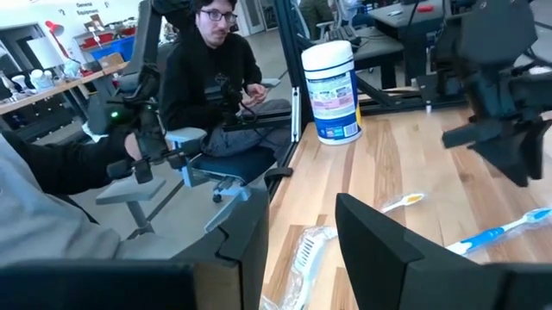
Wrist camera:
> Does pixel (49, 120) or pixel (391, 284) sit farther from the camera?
Pixel (49, 120).
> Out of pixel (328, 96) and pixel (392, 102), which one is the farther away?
Pixel (392, 102).
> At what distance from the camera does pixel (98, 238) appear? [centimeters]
76.5cm.
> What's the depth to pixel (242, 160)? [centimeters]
141.5cm.
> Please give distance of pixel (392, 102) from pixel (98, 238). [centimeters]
87.1cm.
